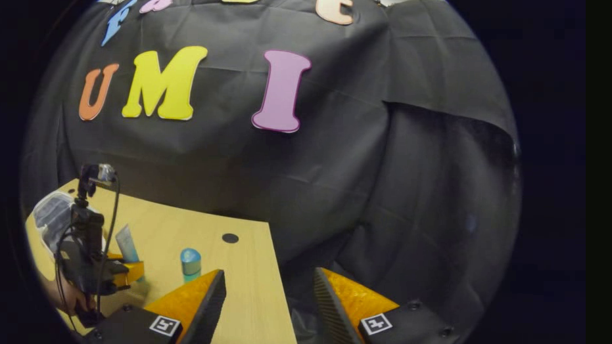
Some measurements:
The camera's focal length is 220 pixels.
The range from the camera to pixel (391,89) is 88.4 cm.
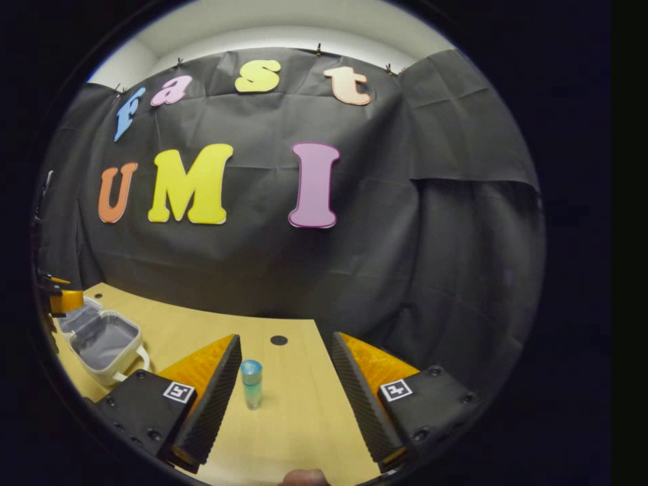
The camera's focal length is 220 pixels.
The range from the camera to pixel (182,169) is 68.1 cm.
